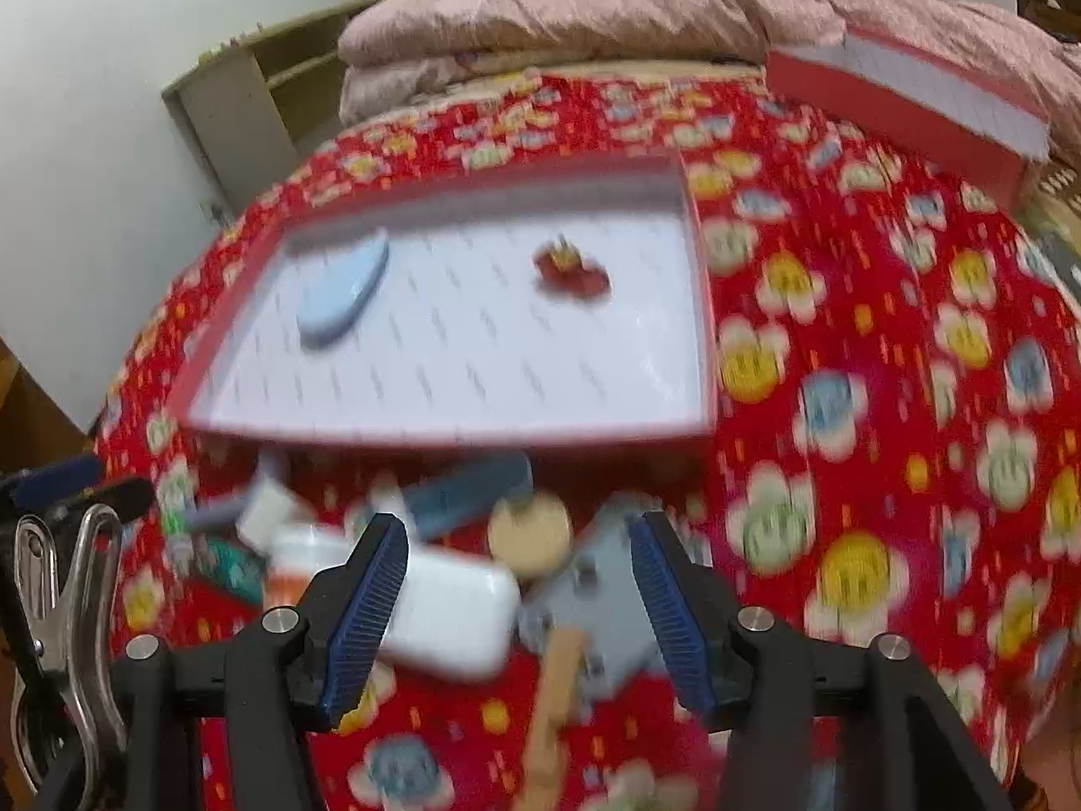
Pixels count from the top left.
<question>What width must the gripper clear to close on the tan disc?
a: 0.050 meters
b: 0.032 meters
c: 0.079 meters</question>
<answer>b</answer>
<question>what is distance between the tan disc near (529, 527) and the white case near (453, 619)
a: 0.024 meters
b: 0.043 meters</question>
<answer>b</answer>
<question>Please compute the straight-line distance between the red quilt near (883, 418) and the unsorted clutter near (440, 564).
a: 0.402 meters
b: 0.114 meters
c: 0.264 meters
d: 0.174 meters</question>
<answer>d</answer>
